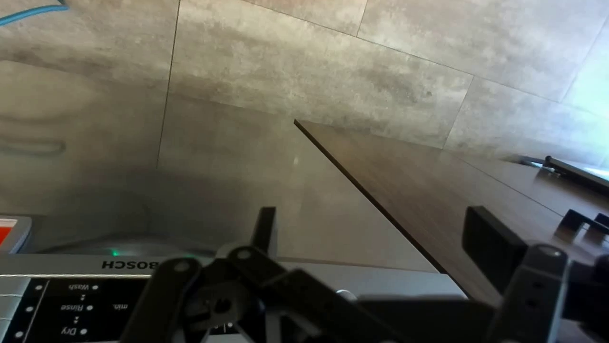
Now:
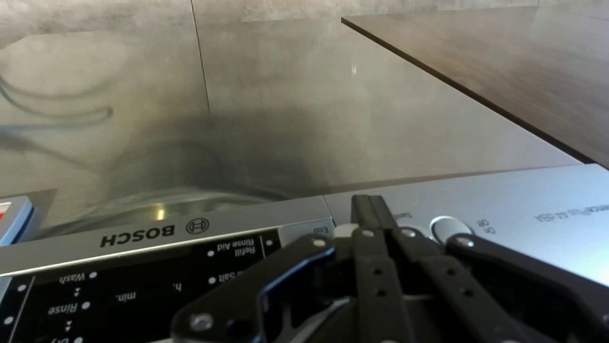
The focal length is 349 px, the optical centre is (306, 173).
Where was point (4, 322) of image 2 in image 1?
[26, 310]
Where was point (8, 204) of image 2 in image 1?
[14, 220]
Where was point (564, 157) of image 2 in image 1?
[429, 267]
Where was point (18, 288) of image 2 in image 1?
[35, 287]
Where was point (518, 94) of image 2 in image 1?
[412, 215]
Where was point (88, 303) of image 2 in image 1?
[91, 306]
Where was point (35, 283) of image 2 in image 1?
[49, 285]
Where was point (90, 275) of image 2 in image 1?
[93, 287]
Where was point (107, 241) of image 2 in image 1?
[107, 264]
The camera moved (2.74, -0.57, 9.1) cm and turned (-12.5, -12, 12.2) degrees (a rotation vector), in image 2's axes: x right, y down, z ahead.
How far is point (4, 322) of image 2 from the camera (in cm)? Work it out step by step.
Same point in image 1: (26, 310)
Lens distortion: small
Corrected for the turn = (26, 310) rotated by (12.5, 12, -12.2) degrees = (164, 256)
Parallax in x = 164 - 4 = 160 px
Pixels from centre = 164 - 306 = -142 px
Depth = (focal length * move right - pixels from centre * move ahead) / parallax = (349 * 2.74 - (-142) * 9.1) / 160 = (956.26 - (-1292.2)) / 160 = 2248.46 / 160 = 14.1 cm
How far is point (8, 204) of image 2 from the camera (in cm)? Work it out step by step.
Same point in image 1: (14, 220)
Lens distortion: small
Corrected for the turn = (14, 220) rotated by (12.5, 12, -12.2) degrees = (131, 187)
Parallax in x = 131 - 8 = 123 px
Pixels from centre = 131 - 306 = -175 px
Depth = (focal length * move right - pixels from centre * move ahead) / parallax = (349 * 2.74 - (-175) * 9.1) / 123 = (956.26 - (-1592.5)) / 123 = 2548.76 / 123 = 20.7 cm
